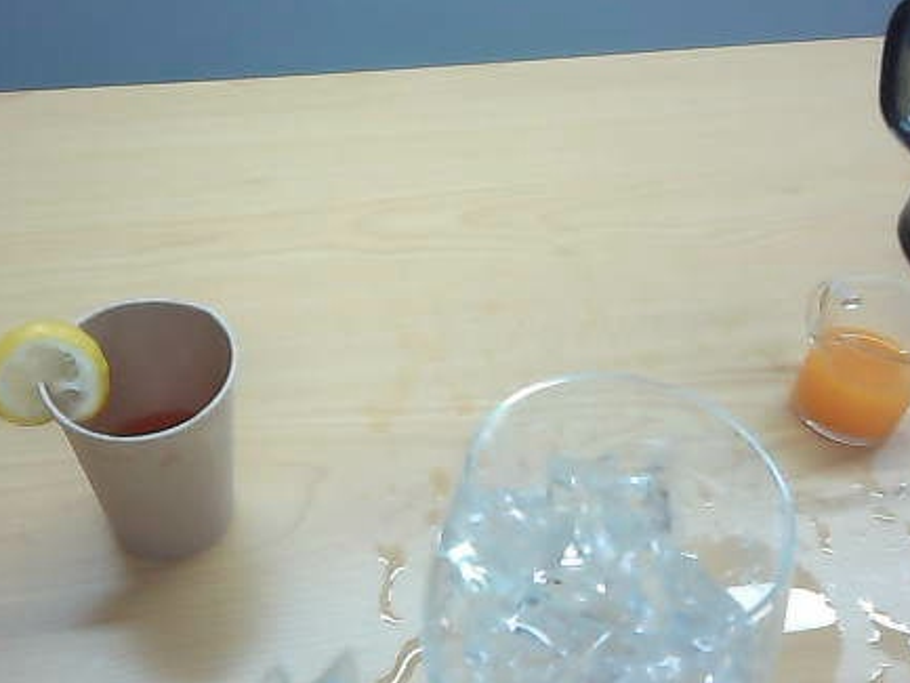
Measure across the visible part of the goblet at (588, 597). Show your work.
Physical span ≈ 14.2 cm
Endpoints: (432, 566), (781, 635)
Apparent span = √((781 − 432)² + (635 − 566)²) = 356 px
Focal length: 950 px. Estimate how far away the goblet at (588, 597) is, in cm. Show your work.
Depth = focal length × physical span / apparent span = 950 × 14.2 / 356 = 37.9 cm
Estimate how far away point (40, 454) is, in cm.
44.6
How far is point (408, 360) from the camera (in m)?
0.496
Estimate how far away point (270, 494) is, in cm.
43.2
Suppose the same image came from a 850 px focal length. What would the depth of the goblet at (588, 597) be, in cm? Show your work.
Depth = focal length × physical span / apparent span = 850 × 14.2 / 356 = 33.9 cm
